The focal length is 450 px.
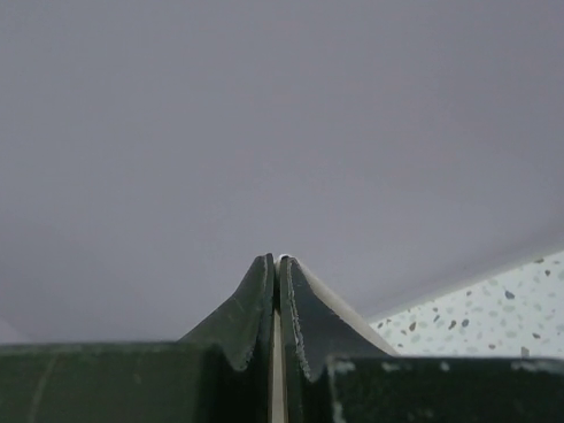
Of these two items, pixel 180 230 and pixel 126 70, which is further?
pixel 180 230

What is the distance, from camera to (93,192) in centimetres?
77.3

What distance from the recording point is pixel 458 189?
2.484 ft

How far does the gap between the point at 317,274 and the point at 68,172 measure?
0.480 metres

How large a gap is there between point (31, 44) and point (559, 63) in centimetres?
74.7

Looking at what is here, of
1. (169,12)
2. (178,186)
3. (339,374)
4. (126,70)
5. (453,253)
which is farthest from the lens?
(453,253)

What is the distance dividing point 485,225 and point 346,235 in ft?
0.809

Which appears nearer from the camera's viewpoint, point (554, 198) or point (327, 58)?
point (327, 58)

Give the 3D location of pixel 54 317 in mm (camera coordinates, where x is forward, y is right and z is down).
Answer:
(961, -487, 228)

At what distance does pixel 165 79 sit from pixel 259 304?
0.618 m

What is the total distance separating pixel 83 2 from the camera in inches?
23.51

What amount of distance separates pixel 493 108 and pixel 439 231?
9.28 inches

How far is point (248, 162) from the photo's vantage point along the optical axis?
2.413ft

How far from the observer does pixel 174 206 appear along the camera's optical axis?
78.8cm

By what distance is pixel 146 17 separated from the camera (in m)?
0.607

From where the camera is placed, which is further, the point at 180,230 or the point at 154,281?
the point at 154,281

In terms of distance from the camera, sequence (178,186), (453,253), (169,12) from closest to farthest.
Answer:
(169,12) < (178,186) < (453,253)

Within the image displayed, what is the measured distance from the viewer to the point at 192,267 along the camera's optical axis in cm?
86.8

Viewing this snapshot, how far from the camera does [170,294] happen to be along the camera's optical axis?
91.1 centimetres

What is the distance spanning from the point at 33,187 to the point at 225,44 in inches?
16.65

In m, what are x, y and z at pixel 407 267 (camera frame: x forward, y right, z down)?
(0.858, 0.238, 0.106)

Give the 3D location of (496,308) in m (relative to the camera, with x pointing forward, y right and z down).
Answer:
(0.774, 0.370, 0.167)

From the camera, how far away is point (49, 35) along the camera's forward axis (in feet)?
2.038
